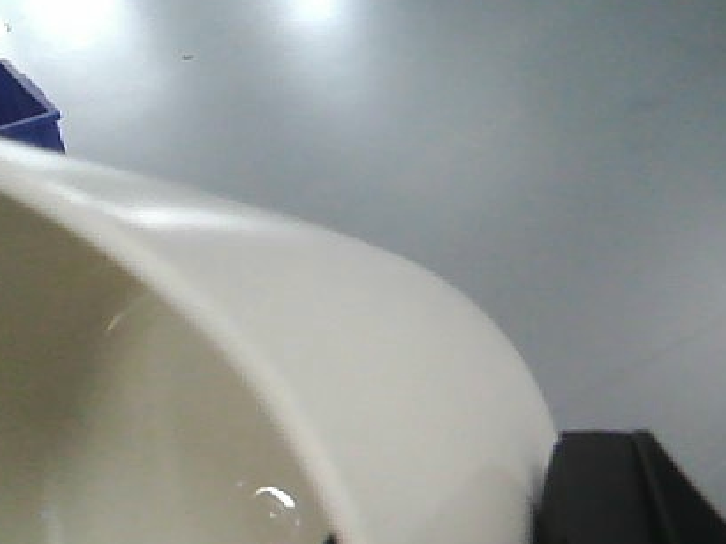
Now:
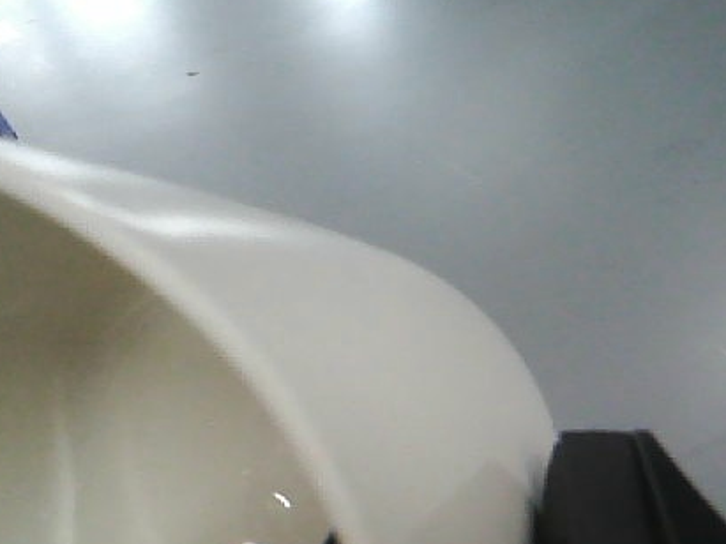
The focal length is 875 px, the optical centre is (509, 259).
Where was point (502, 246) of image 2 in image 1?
[487, 198]
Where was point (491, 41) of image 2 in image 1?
[466, 22]
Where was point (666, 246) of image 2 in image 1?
[639, 191]
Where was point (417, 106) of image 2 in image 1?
[399, 81]
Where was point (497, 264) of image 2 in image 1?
[483, 213]
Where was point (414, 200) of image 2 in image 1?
[402, 163]
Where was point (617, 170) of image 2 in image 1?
[590, 129]
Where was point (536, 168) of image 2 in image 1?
[515, 130]
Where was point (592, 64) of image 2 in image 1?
[562, 39]
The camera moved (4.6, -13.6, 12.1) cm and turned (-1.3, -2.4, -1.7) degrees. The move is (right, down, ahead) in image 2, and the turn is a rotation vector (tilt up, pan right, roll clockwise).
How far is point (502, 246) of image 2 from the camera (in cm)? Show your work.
In image 1: (487, 198)
Lens distortion: small
With the camera's turn undone = (487, 198) rotated by (1.3, 2.4, 1.7) degrees = (526, 178)
Parallax in y = 178 - 246 = -68 px
Pixels from centre = 178 - 259 = -81 px
Depth = (focal length * move down - pixels from centre * move ahead) / parallax = (875 * (-13.6) - (-81) * 12.1) / (-68) = (-11900 - (-980.1)) / (-68) = -10919.9 / (-68) = 160.6 cm
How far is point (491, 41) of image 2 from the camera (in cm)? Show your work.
In image 1: (466, 22)
Lens distortion: small
With the camera's turn undone = (466, 22) rotated by (1.3, 2.4, 1.7) degrees = (510, 0)
Parallax in y = 0 - 41 = -41 px
Pixels from centre = 0 - 259 = -259 px
Depth = (focal length * move down - pixels from centre * move ahead) / parallax = (875 * (-13.6) - (-259) * 12.1) / (-41) = (-11900 - (-3133.9)) / (-41) = -8766.1 / (-41) = 213.8 cm
